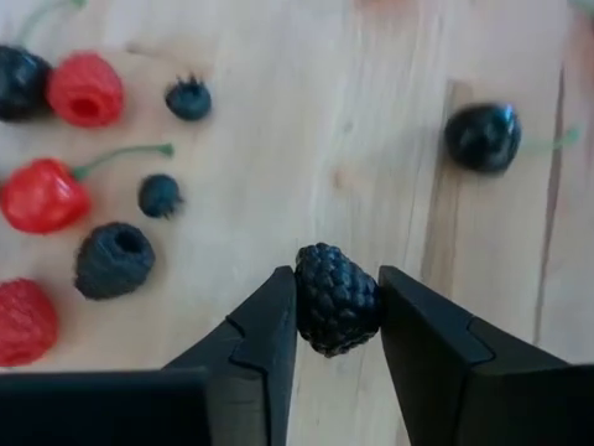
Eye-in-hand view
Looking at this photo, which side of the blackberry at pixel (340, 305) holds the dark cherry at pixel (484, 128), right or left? right
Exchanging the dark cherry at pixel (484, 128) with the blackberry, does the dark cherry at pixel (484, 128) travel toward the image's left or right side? left
